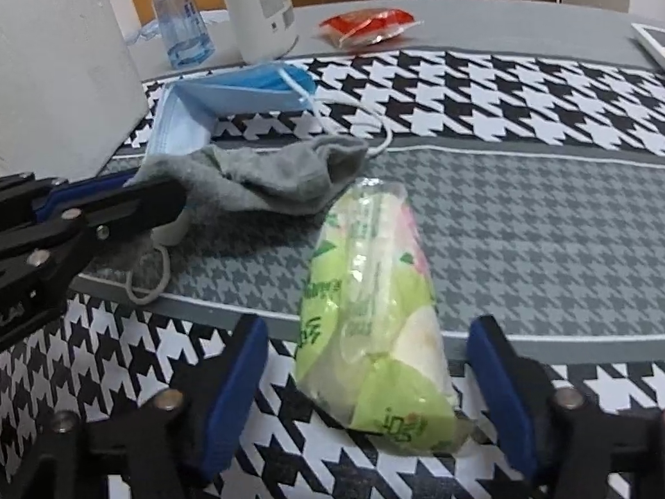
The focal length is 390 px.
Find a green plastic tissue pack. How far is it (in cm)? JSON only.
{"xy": [372, 363], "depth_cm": 9.6}
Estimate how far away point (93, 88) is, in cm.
22.6
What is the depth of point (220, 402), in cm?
7.4
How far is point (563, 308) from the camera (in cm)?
13.2
